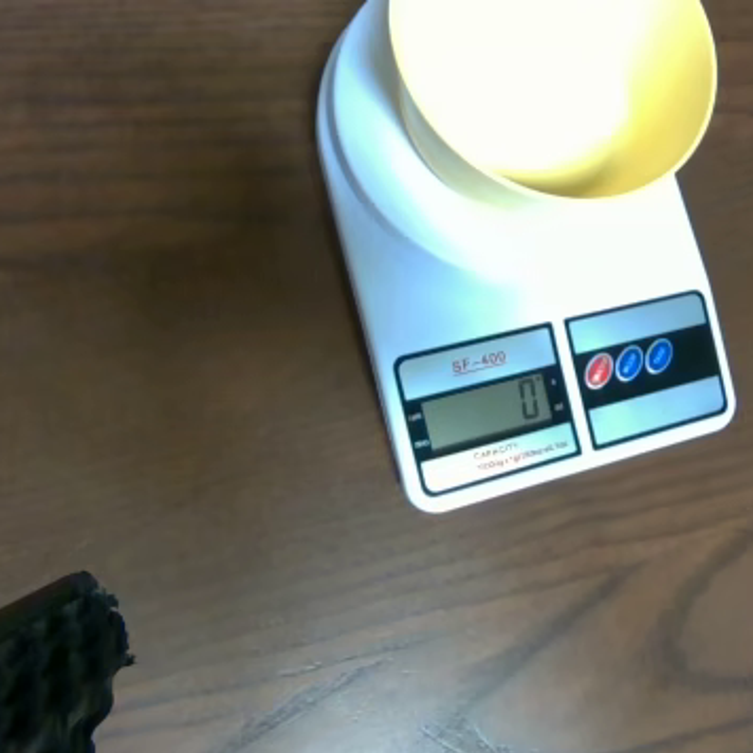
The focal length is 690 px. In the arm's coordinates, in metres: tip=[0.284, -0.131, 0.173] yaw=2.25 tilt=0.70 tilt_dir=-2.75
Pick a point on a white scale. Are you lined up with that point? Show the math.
White scale: pixel (538, 303)
Going straight down, the gripper lands at: (336, 564)
Offset right in the image ≈ 0.075 m
Offset up in the image ≈ 0.104 m
Image right, in the arm's axes = (cos(yaw), sin(yaw)) = (cos(2.25), sin(2.25)) = (-0.628, 0.778)
Image up, in the arm's axes = (-sin(yaw), cos(yaw)) = (-0.778, -0.628)
Move = offset right * image right + offset up * image up = 0.075 * (-0.628, 0.778) + 0.104 * (-0.778, -0.628) = (-0.128, -0.007) m
Target = tip + move = (0.284, -0.131) + (-0.128, -0.007) = (0.156, -0.138) m
Distance to move = sqrt((-0.128)^2 + (-0.007)^2) = 0.128 m
Lined up (within 0.02 m)? 0.128 >= 0.02, so no
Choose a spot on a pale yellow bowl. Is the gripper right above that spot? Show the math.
Pale yellow bowl: pixel (557, 87)
Going straight down, the gripper lands at: (336, 564)
Offset right in the image ≈ 0.076 m
Offset up in the image ≈ 0.188 m
Image right, in the arm's axes = (cos(yaw), sin(yaw)) = (cos(2.25), sin(2.25)) = (-0.628, 0.778)
Image up, in the arm's axes = (-sin(yaw), cos(yaw)) = (-0.778, -0.628)
Move = offset right * image right + offset up * image up = 0.076 * (-0.628, 0.778) + 0.188 * (-0.778, -0.628) = (-0.194, -0.059) m
Target = tip + move = (0.284, -0.131) + (-0.194, -0.059) = (0.090, -0.190) m
Distance to move = sqrt((-0.194)^2 + (-0.059)^2) = 0.203 m
Lined up (within 0.02 m)? 0.203 >= 0.02, so no
